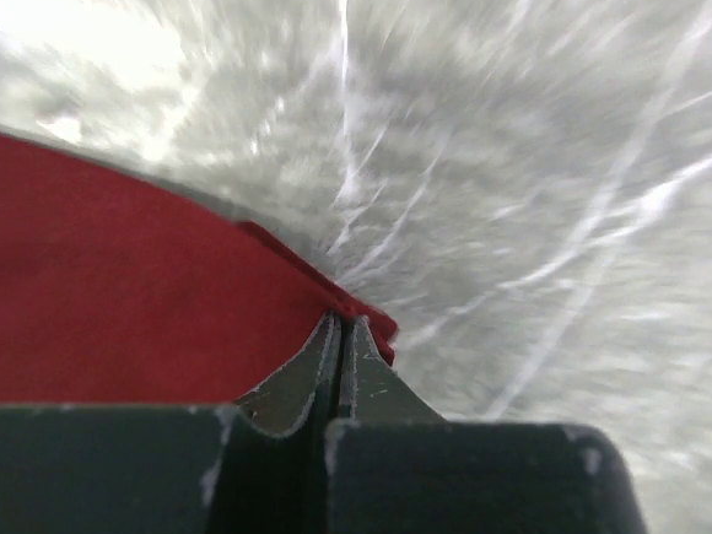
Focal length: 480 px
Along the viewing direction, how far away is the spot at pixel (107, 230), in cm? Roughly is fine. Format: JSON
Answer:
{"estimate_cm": 16}
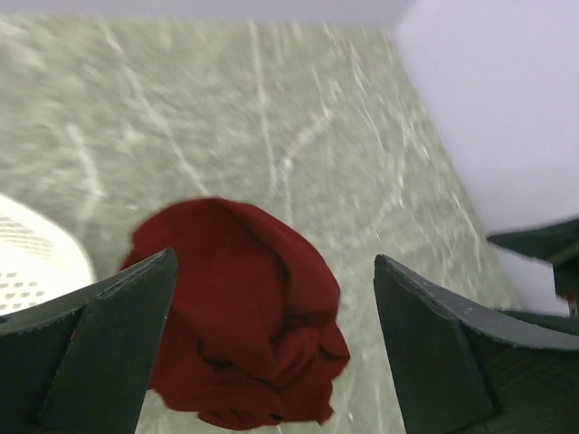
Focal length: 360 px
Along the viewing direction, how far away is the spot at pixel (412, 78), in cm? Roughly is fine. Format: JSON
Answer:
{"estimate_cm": 75}
